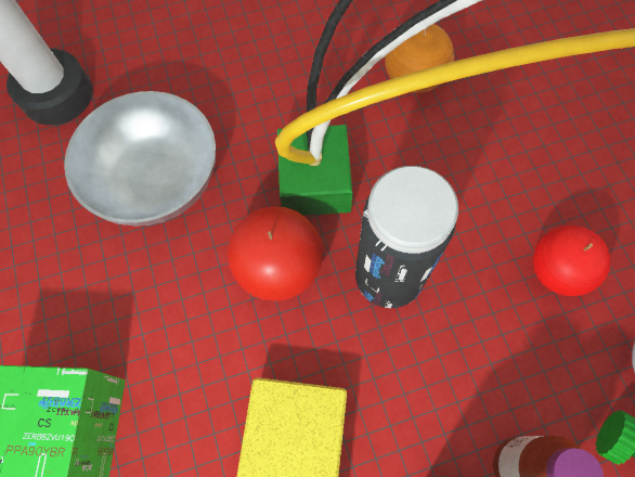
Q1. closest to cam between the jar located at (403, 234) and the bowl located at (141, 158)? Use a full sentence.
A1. Of the jar located at (403, 234) and the bowl located at (141, 158), nearest the camera position is the jar.

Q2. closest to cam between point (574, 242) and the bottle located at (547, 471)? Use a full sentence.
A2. Of point (574, 242) and the bottle located at (547, 471), nearest the camera position is the bottle located at (547, 471).

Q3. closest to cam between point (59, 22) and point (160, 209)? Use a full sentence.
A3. Of point (59, 22) and point (160, 209), nearest the camera position is point (160, 209).

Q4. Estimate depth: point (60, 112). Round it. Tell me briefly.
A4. Looking through the camera, point (60, 112) is about 52 cm away.

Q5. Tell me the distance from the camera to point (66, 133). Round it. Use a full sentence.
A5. Seen from the camera, point (66, 133) lies at a depth of 54 cm.

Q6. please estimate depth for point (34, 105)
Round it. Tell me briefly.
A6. In camera coordinates, point (34, 105) has a depth of 51 cm.

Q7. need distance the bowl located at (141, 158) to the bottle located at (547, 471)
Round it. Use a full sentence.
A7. The distance of the bowl located at (141, 158) from the bottle located at (547, 471) is about 43 cm.

